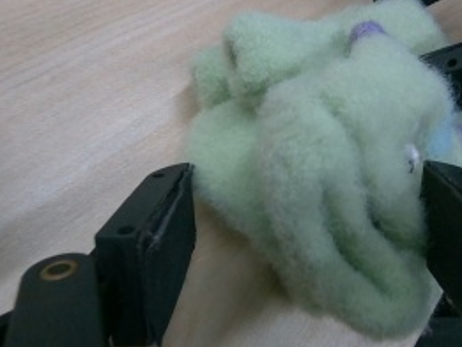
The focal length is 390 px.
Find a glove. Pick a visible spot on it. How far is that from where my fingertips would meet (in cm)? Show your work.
Where the fingertips would meet: pixel (310, 186), depth ≈ 11.4 cm
Glove: pixel (319, 151), depth ≈ 8.9 cm
Ahead = object depth - fingertip depth = 8.9 - 11.4 = -2.5 cm
Right of the fingertips ≈ 0.0 cm
Down from the fingertips ≈ -1.0 cm
Total distance = sqrt(ahead^2 + right^2 + down^2) = sqrt((-2.5)^2 + 0.0^2 + (-1.0)^2) = 2.7 cm
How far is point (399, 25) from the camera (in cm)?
13.3
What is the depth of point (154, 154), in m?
0.12
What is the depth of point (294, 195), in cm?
9.0
